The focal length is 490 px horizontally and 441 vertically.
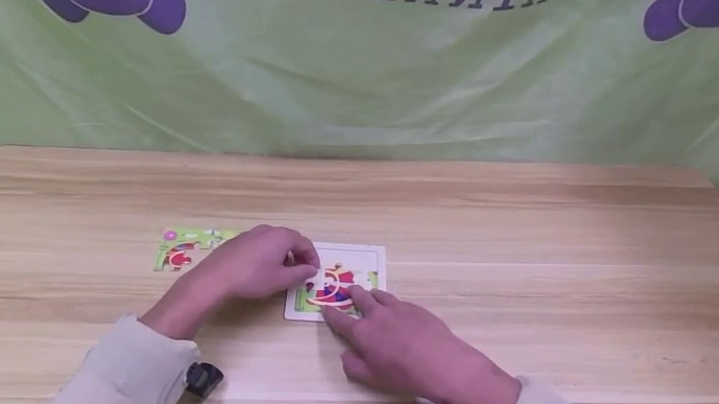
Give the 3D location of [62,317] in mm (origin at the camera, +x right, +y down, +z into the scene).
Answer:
(-311, 134, 489)

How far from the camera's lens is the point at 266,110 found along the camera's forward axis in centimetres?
58.6

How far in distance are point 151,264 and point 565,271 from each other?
0.483 meters

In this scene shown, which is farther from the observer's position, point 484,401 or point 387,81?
point 387,81

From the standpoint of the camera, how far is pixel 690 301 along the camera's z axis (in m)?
0.573

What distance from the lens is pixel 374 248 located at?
58.4 centimetres

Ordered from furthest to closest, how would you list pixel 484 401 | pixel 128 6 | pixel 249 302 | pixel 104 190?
pixel 104 190, pixel 249 302, pixel 128 6, pixel 484 401

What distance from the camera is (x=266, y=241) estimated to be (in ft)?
1.513

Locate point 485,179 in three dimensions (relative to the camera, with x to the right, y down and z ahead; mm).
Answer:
(175, -35, 687)

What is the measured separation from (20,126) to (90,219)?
0.182 meters

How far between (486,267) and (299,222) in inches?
9.20

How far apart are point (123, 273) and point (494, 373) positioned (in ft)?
1.323

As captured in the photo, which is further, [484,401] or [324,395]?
[324,395]

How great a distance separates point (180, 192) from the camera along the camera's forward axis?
0.613 m

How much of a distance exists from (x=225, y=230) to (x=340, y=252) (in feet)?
0.472

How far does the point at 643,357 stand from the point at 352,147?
0.428m

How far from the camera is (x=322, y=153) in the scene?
26.57 inches

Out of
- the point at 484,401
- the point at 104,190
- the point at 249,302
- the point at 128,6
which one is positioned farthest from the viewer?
the point at 104,190

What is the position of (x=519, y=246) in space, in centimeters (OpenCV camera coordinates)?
(19.7, 6.1, 60.8)

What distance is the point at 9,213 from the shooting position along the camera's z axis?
571 millimetres

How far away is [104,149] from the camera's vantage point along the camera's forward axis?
64.6 cm

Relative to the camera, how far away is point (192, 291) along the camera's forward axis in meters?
0.406

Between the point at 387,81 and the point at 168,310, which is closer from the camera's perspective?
the point at 168,310
